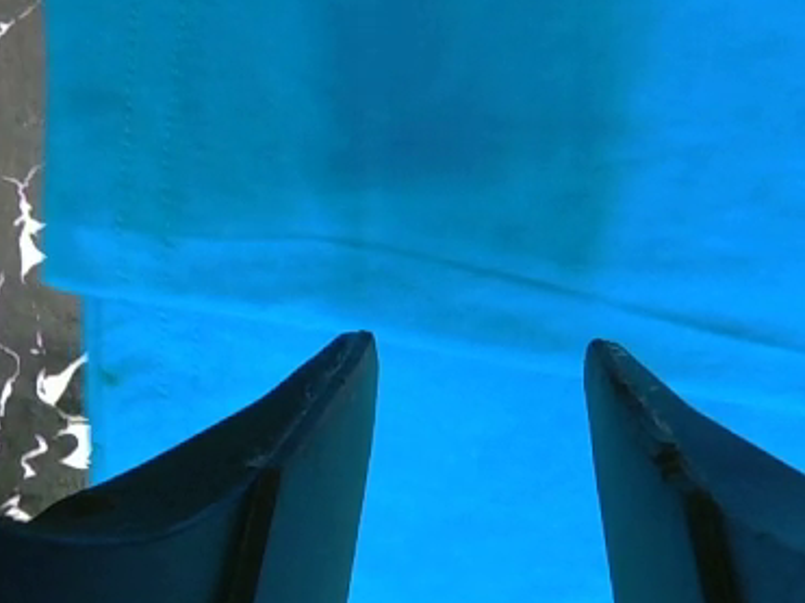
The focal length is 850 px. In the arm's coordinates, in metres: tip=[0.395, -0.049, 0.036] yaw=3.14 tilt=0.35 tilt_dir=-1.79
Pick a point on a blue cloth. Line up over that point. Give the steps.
Blue cloth: pixel (480, 53)
Where the gripper would land: (473, 290)
Gap right in the picture ≈ 0.001 m
Gap up in the picture ≈ 0.049 m
Picture right, in the arm's axes = (cos(yaw), sin(yaw)) = (cos(3.14), sin(3.14)) = (-1.000, 0.002)
Picture up, in the arm's axes = (-sin(yaw), cos(yaw)) = (-0.002, -1.000)
Move = gap right × picture right + gap up × picture up = 0.001 × (-1.000, 0.002) + 0.049 × (-0.002, -1.000) = (-0.001, -0.049) m
Goal = tip + move = (0.395, -0.049) + (-0.001, -0.049) = (0.394, -0.098) m
Length of the move = √((-0.001)² + (-0.049)²) = 0.049 m
Already lined up (within 0.02 m)? 0.049 ≥ 0.02, so no
